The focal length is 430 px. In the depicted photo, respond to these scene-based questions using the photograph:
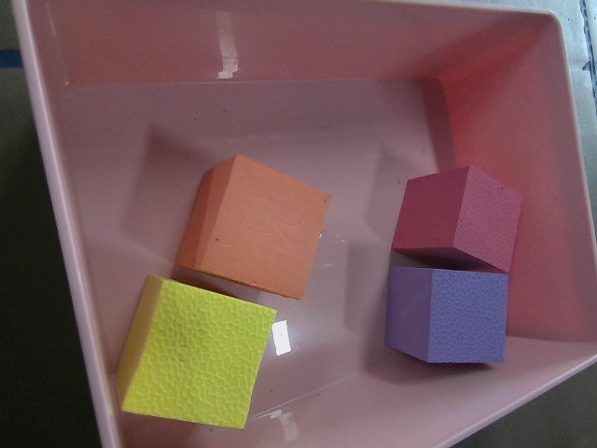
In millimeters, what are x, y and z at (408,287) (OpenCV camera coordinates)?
(78, 43, 312)

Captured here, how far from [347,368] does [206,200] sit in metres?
0.165

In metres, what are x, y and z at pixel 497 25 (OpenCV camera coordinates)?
(0.133, -0.135, 0.290)

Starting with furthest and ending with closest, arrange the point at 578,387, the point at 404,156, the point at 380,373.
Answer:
the point at 578,387, the point at 404,156, the point at 380,373

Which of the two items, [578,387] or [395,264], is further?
[578,387]

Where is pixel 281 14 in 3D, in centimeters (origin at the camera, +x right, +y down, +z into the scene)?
(-0.9, -10.6, 21.6)

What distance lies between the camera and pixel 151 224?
0.261m

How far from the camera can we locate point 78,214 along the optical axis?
237mm

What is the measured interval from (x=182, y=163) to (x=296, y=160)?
0.264ft

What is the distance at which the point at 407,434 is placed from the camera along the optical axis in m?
0.244

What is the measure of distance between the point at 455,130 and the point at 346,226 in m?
0.143

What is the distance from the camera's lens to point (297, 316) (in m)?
0.303

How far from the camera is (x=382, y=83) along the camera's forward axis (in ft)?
1.144

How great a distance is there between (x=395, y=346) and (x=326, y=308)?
0.059m

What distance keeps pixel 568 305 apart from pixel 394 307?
129mm

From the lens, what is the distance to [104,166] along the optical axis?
0.818 feet

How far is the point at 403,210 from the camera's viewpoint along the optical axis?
34.6 centimetres

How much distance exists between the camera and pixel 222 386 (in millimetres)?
215

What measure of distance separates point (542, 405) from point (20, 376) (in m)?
0.442

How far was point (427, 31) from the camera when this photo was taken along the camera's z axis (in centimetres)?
27.5

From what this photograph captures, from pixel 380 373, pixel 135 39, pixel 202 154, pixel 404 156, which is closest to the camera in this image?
pixel 135 39

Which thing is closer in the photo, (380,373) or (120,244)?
(120,244)
